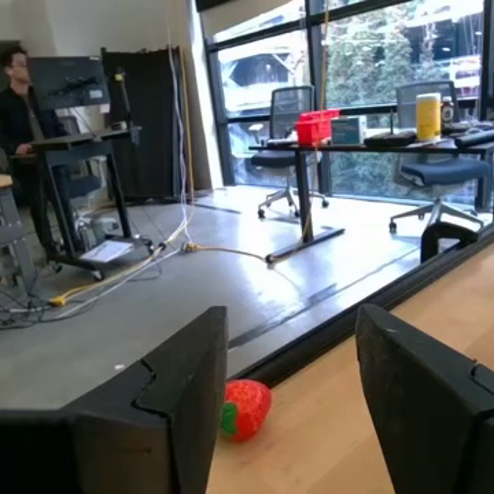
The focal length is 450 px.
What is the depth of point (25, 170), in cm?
302.1
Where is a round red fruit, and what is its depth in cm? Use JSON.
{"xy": [244, 409], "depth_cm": 32.7}
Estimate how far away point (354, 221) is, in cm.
366.3
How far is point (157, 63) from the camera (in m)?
4.668
